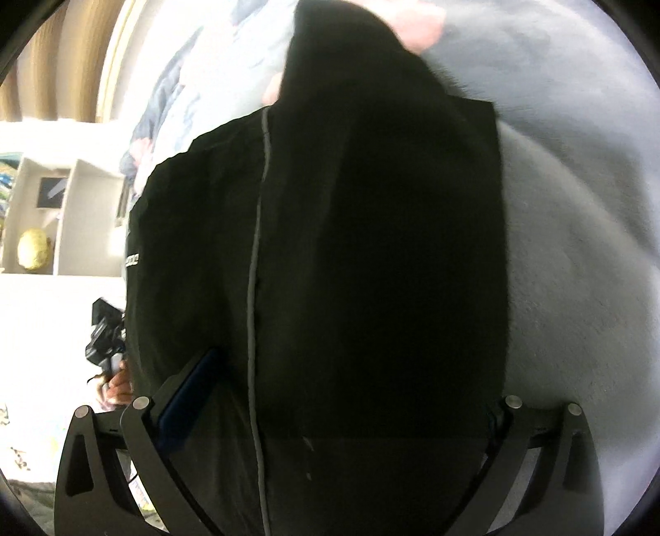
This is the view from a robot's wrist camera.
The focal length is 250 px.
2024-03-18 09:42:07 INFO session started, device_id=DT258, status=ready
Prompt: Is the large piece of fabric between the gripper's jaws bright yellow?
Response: No, that fabric is black.

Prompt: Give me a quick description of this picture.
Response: A wide-angle view from a gripper shows dark fabric spread out on soft bedding, with white shelving and a hand holding a black device off to the left.

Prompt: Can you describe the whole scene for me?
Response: A black cloth item with a thin grey line running along it lies on pale grey-blue bedding with some pink patches, and two dark gripper jaws reach in from the bottom. On the left are white shelves holding a yellowish round object, with a hand gripping a black device below them. Tan curtains hang in the top left corner.

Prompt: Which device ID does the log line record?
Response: DT258

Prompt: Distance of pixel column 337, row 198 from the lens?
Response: approximately 3.3 in

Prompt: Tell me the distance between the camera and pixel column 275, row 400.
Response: approximately 3.5 in

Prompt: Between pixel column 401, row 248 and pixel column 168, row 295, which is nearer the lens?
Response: pixel column 401, row 248

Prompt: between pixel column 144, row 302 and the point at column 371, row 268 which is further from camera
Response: pixel column 144, row 302

